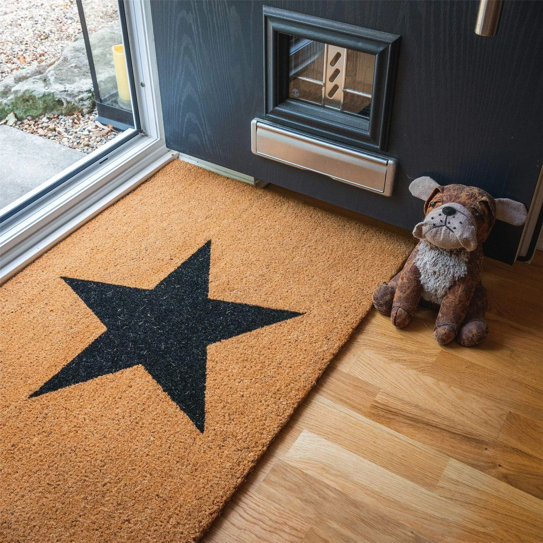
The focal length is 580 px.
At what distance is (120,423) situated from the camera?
1.17 meters

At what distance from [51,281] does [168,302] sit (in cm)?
32

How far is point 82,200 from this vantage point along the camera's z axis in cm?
171

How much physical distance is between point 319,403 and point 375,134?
2.16 ft

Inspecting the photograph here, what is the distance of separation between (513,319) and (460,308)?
19 centimetres

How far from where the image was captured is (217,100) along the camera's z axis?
166 cm

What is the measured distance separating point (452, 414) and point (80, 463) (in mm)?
745

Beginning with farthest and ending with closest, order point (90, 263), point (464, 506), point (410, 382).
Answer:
point (90, 263), point (410, 382), point (464, 506)

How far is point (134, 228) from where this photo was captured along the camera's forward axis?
64.4 inches

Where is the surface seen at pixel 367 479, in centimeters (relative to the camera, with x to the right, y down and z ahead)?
(18, 39, 109)

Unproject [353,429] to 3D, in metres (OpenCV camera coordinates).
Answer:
(0.16, 0.32, 1.18)

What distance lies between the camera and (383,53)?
1.30 meters

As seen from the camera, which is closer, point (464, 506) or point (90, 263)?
point (464, 506)

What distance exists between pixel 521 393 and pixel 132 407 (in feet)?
2.68

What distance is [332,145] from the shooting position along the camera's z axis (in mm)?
1490

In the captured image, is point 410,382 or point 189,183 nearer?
point 410,382

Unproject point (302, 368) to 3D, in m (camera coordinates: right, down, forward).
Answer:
(0.07, 0.21, 1.27)

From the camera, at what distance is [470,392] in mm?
1242

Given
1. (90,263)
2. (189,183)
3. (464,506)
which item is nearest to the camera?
(464,506)

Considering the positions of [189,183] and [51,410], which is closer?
[51,410]

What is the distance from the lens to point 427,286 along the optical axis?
1.33 m

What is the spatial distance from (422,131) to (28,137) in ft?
3.78

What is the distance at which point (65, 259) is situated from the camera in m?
1.54
